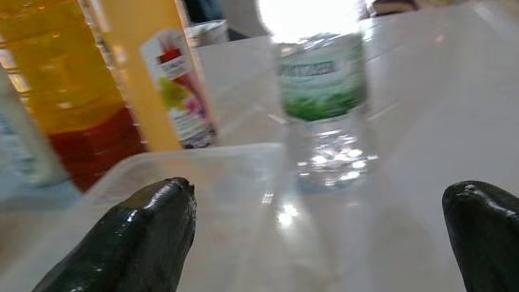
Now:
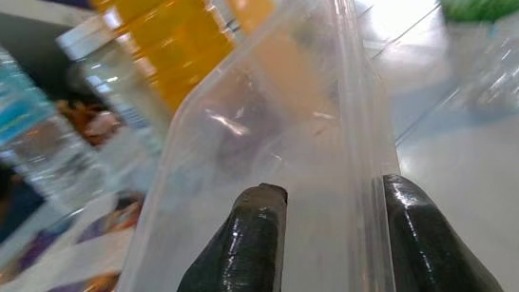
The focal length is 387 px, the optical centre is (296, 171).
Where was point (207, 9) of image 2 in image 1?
[94, 45]
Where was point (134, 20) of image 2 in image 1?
[16, 41]
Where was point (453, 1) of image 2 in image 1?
[286, 98]
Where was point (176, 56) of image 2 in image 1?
[52, 82]
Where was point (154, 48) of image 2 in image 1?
[32, 69]
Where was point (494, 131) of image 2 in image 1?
[302, 201]
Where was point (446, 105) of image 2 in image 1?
[279, 172]
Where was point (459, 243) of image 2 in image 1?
on the gripper
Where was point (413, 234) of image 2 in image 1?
on the gripper
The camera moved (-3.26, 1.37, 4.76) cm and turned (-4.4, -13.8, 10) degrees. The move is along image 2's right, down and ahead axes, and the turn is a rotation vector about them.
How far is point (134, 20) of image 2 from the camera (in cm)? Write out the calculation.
In image 1: (16, 41)
Lens distortion: small
With the camera's turn undone = (16, 41) rotated by (4.4, 13.8, -10) degrees = (117, 65)
Shift in y = 65 − 20 = 45 px
Pixels from centre = 65 − 171 = -106 px
Depth = (focal length × move down − pixels from centre × move ahead) / shift = (387 × 1.37 − (-106) × 4.76) / 45 = (530.19 − (-504.56)) / 45 = 1034.75 / 45 = 23.0 cm
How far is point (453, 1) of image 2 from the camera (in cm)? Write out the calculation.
In image 1: (286, 98)
Lens distortion: small
With the camera's turn undone = (286, 98) rotated by (4.4, 13.8, -10) degrees = (365, 60)
Shift in x = 365 − 453 = -88 px
Pixels from centre = 365 − 296 = 69 px
Depth = (focal length × move right − pixels from centre × move ahead) / shift = (387 × (-3.26) − 69 × 4.76) / (-88) = (-1261.62 − 328.44) / (-88) = -1590.06 / (-88) = 18.1 cm
